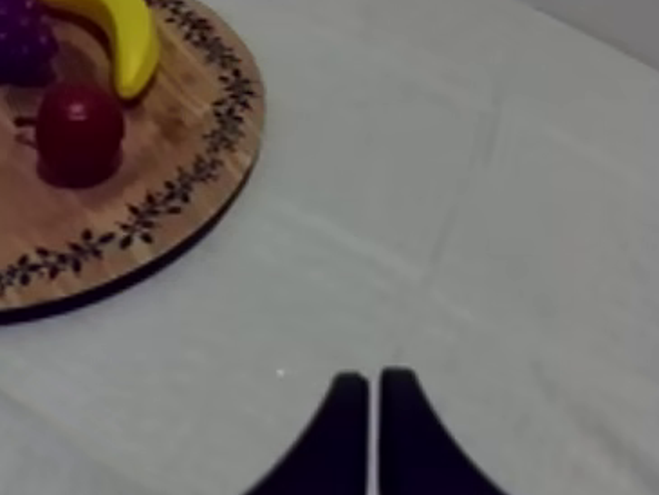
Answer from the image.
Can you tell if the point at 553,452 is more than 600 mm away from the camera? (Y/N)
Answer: N
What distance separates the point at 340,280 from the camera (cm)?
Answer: Its depth is about 33.6 cm.
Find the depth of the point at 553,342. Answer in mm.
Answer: About 337 mm.
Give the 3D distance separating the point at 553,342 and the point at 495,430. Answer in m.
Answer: Just about 0.066 m.
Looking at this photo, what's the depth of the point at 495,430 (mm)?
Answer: Around 295 mm.
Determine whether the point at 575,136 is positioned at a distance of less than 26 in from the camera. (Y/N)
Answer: Y
